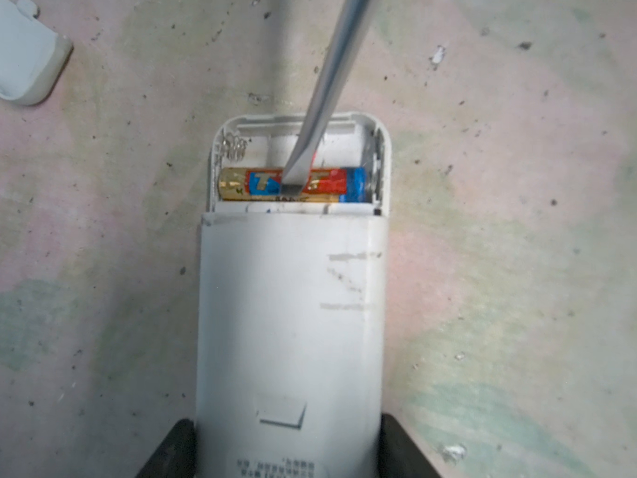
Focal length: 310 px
1. The surface at (78, 237) from the battery near (331, 183), distance, in inches?
3.9 in
2. The face-down remote control near (290, 312) from the surface at (607, 192), distance, in inches?
3.7 in
3. The surface at (575, 386) from the surface at (502, 45), distance, in inches?
3.7 in
4. The surface at (350, 447) from the surface at (464, 293), distance, in inches?
2.1 in
